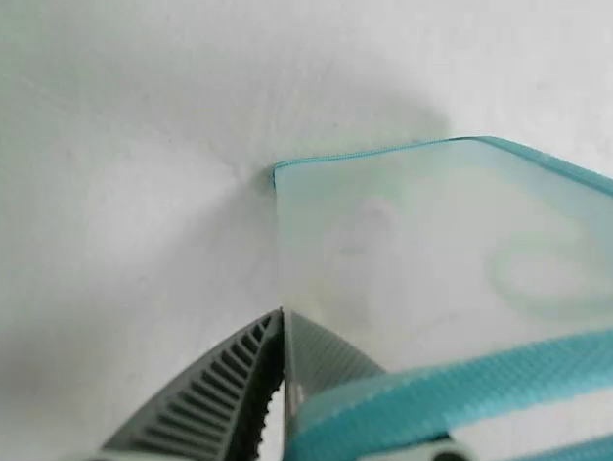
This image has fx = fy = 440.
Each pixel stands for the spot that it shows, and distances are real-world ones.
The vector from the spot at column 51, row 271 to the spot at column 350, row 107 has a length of 21.0 centimetres.
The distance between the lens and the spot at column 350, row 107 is 27.9 centimetres.
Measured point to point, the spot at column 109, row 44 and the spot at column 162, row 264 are 13.9 centimetres apart.
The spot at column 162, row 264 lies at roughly 27.3 centimetres from the camera.
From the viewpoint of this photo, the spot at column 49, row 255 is 27.0 centimetres away.
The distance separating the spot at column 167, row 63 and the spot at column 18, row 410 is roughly 23.1 centimetres.
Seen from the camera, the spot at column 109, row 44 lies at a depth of 27.4 centimetres.
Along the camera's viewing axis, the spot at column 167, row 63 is 27.5 centimetres out.
